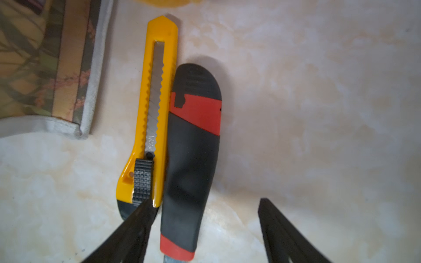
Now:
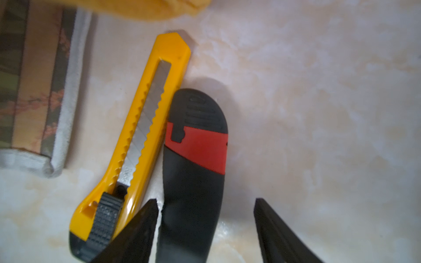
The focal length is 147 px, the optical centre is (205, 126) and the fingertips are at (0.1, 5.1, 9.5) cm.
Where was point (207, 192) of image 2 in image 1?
[204, 149]
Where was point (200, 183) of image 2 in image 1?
[198, 142]
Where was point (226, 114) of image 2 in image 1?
[223, 87]
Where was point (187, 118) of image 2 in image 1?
[186, 87]
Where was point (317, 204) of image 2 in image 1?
[305, 169]
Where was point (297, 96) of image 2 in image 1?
[287, 70]
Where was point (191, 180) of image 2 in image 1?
[191, 139]
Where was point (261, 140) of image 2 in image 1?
[253, 110]
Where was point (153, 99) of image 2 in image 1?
[157, 74]
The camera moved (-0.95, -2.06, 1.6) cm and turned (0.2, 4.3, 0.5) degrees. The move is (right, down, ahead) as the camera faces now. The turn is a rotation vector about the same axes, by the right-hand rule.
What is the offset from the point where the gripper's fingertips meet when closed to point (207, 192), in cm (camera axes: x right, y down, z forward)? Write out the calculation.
Same point in image 1: (204, 149)
Lens distortion: small
Without the rotation = (204, 149) rotated by (-0.2, -4.3, -0.5) degrees = (193, 150)
Shift in y = 150 - 192 = -42 px
Pixels from centre = 150 - 126 = 24 px
Depth = (focal length * move down - pixels from centre * move ahead) / shift = (147 * (-2.06) - 24 * 1.6) / (-42) = (-302.82 - 38.4) / (-42) = -341.22 / (-42) = 8.1 cm
Right of the camera ~ 0.1 cm
Down from the camera ~ 3.4 cm
From the fingertips = (right, down, depth) - fingertips = (0.1, 3.4, 8.1) - (0.1, 5.1, 9.5) = (0.0, -1.7, -1.4) cm
Would closing now pinch that exact spot? no
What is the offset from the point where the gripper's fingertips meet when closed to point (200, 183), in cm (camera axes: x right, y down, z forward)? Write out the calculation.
Same point in image 1: (198, 142)
Lens distortion: small
Without the rotation = (198, 142) rotated by (-0.2, -4.3, -0.5) degrees = (187, 143)
Shift in y = 143 - 183 = -40 px
Pixels from centre = 143 - 126 = 17 px
Depth = (focal length * move down - pixels from centre * move ahead) / shift = (147 * (-2.06) - 17 * 1.6) / (-40) = (-302.82 - 27.2) / (-40) = -330.02 / (-40) = 8.3 cm
Right of the camera ~ -0.3 cm
Down from the camera ~ 3.0 cm
From the fingertips = (right, down, depth) - fingertips = (-0.3, 3.0, 8.3) - (0.1, 5.1, 9.5) = (-0.4, -2.1, -1.2) cm
Would closing now pinch that exact spot? no
